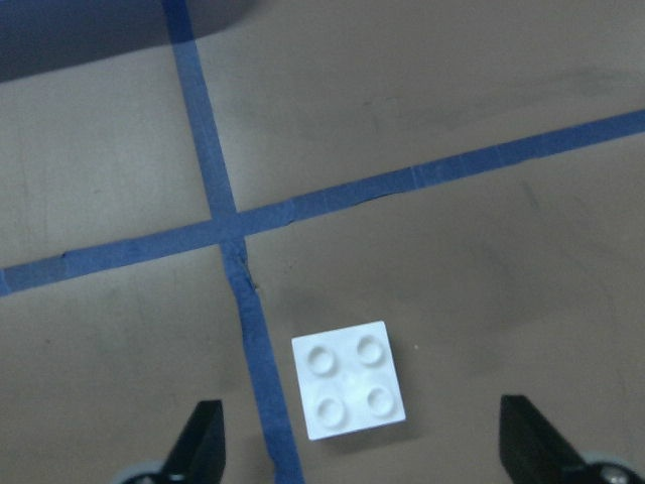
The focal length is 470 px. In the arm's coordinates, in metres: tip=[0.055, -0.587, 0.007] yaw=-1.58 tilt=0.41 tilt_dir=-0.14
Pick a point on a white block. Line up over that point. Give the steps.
White block: at (350, 393)
Spot straight below the gripper: (359, 410)
Gap right in the picture: about -0.004 m
Gap up in the picture: about 0.006 m
Picture right, in the arm's axes = (cos(yaw), sin(yaw)) = (cos(-1.58), sin(-1.58)) = (-0.009, -1.000)
Picture up, in the arm's axes = (-sin(yaw), cos(yaw)) = (1.000, -0.009)
Move = gap right * picture right + gap up * picture up = -0.004 * (-0.009, -1.000) + 0.006 * (1.000, -0.009) = (0.006, 0.004) m
New position = tip + move = (0.055, -0.587) + (0.006, 0.004) = (0.061, -0.583) m
Distance to move = sqrt(0.006^2 + 0.004^2) = 0.007 m
Lined up to begin with (within 0.02 m)? 0.007 < 0.02, so yes
